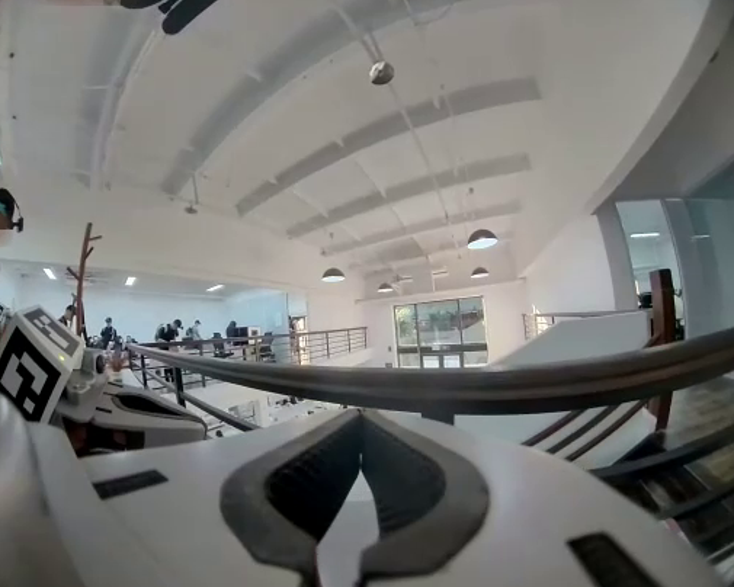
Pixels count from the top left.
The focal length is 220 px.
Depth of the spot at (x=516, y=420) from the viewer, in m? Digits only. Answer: 1.476
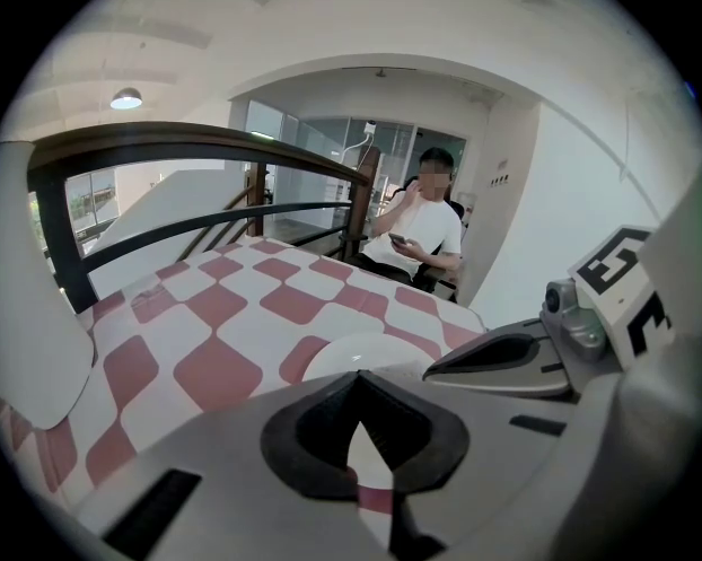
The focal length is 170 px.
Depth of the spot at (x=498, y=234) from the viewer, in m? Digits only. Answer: 1.252
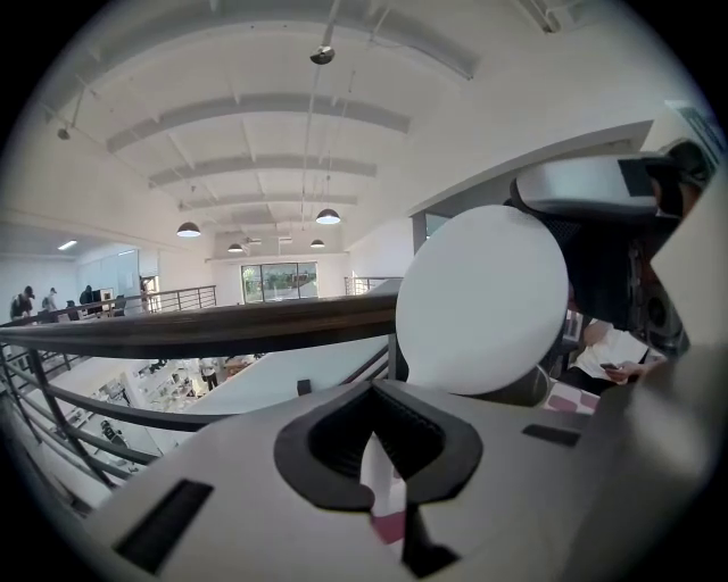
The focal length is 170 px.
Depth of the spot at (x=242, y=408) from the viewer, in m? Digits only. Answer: 1.537
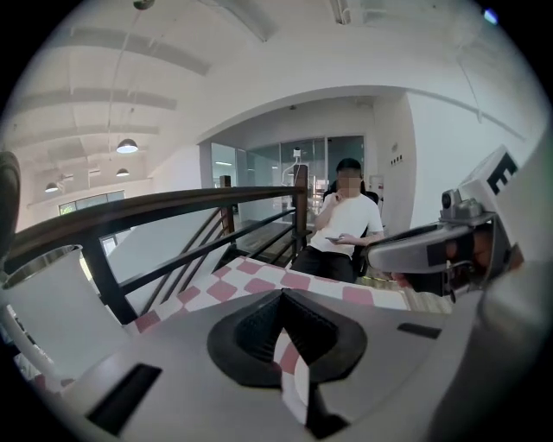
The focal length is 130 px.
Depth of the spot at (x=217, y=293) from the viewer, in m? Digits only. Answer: 0.322
